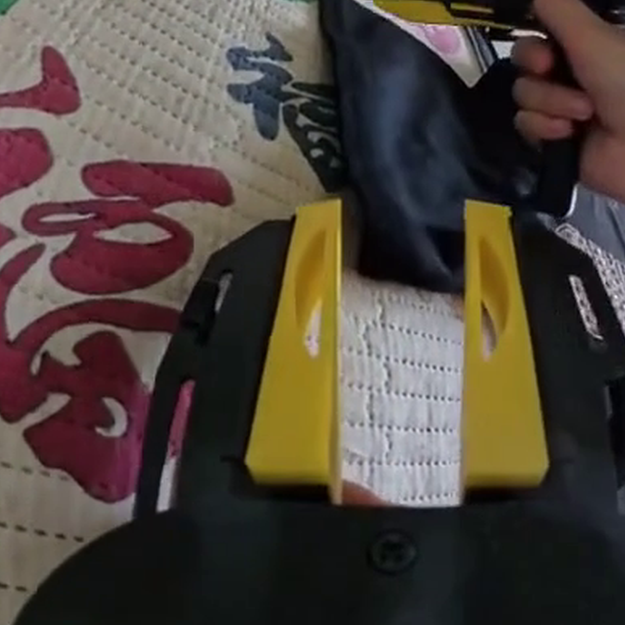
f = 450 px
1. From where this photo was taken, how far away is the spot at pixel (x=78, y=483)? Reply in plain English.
It's roughly 11.4cm from the lens.
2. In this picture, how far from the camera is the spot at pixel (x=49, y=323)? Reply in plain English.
Somewhere near 12.3cm.
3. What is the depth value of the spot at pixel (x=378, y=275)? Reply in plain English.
Around 21.8cm.
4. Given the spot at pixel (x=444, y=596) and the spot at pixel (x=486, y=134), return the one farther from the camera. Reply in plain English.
My answer is the spot at pixel (x=486, y=134).
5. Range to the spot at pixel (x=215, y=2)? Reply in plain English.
The camera is 21.2cm from the spot at pixel (x=215, y=2).
